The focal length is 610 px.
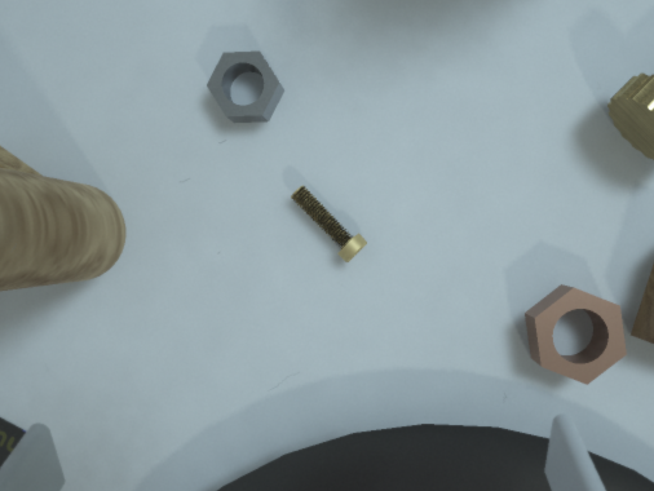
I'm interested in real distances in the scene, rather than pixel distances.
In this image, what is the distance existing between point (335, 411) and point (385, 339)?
0.029 m

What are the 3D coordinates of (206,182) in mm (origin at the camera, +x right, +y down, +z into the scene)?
(-38, -20, 200)

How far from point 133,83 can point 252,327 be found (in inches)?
3.42

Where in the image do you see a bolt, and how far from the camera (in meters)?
(328,224), 0.189 meters

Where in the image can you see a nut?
[599, 345]

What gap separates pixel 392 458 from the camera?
0.594 feet

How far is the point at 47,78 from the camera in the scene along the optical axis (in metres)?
0.205

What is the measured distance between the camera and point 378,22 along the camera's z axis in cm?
19.4

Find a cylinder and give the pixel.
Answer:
[5, 229]

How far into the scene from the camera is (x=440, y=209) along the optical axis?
0.631 ft

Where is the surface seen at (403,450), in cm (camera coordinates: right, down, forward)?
(2.3, 6.2, 18.0)

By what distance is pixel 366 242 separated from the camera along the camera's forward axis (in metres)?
0.189

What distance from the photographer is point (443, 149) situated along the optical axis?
19.2cm

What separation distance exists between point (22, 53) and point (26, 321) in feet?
0.282

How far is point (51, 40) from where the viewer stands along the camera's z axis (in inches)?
8.05

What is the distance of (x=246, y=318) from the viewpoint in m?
0.199
